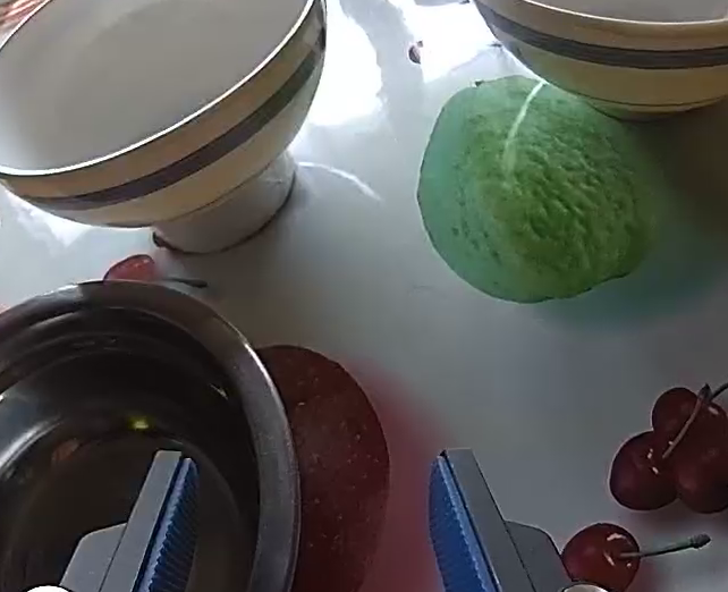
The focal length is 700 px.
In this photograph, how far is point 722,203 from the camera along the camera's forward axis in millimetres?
181

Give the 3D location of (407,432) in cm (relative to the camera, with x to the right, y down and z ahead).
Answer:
(1.1, 3.3, 16.9)

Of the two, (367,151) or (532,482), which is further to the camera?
(367,151)

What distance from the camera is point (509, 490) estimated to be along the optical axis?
15.4cm

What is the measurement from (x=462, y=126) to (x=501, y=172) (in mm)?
26

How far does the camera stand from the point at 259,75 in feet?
0.500

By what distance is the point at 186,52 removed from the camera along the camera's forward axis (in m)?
0.205

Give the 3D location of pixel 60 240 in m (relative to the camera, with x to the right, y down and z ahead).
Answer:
(-0.114, -0.021, 0.246)

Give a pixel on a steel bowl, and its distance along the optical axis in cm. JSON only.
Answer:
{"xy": [72, 493], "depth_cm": 17.6}

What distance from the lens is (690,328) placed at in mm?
164

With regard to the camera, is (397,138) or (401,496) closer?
(401,496)

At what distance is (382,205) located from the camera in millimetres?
214

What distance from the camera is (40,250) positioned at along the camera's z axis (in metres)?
0.246

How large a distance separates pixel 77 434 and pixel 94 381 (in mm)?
18

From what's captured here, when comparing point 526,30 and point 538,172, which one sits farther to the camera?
point 538,172

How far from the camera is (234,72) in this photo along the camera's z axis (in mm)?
199

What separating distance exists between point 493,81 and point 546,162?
0.147 feet

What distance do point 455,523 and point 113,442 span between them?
0.375 feet
